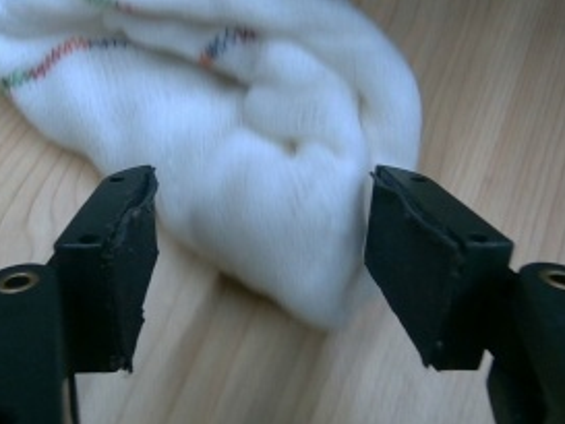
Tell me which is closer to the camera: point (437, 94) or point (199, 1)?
point (199, 1)

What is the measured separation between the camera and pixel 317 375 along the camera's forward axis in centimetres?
11.8

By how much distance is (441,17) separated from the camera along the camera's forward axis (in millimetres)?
201

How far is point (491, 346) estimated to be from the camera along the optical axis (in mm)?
78

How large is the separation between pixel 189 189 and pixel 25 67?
71mm

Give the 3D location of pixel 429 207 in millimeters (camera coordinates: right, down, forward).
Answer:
(26, -1, 84)

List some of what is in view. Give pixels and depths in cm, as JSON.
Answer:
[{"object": "cloth", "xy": [230, 129], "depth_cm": 12.6}]

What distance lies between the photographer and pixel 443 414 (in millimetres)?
118

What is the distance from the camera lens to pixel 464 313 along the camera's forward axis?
3.05 inches

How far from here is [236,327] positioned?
12.2cm

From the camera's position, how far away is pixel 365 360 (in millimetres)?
122

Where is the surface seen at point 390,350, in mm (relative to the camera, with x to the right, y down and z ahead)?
(28, 37, 124)

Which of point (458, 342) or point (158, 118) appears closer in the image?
point (458, 342)

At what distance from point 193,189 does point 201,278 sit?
0.026 meters

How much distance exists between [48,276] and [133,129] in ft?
0.230

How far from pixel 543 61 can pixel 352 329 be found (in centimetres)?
14.3

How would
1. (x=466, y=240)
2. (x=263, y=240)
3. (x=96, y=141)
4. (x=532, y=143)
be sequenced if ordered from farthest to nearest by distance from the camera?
(x=532, y=143), (x=96, y=141), (x=263, y=240), (x=466, y=240)

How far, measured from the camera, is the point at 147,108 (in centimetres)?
13.0
